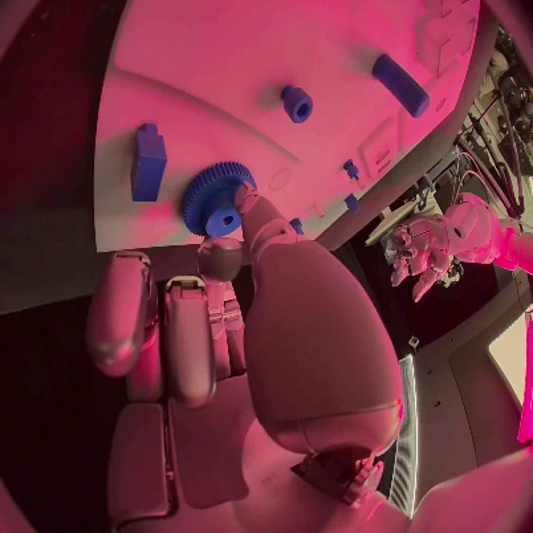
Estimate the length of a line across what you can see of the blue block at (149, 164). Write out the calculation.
True size ≈ 3.1 cm
Edges: (149, 123), (149, 202)
Size in the image = 202 - 123 = 79 px
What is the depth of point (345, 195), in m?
0.268
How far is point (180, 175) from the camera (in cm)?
10.2
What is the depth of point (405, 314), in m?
2.036
